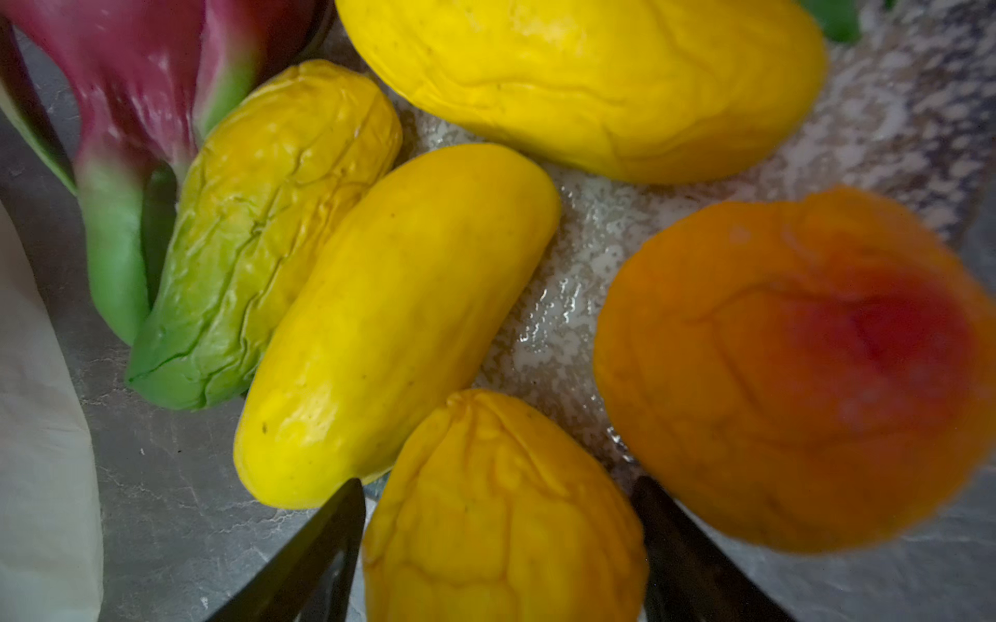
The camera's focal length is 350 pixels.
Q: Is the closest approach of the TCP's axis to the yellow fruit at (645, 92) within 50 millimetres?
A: no
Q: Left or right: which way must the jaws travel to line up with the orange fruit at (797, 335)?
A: right
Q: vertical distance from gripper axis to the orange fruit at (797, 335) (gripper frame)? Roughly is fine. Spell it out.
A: up by sixty-one millimetres
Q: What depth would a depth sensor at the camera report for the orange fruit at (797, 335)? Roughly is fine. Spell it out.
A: fifty-one millimetres
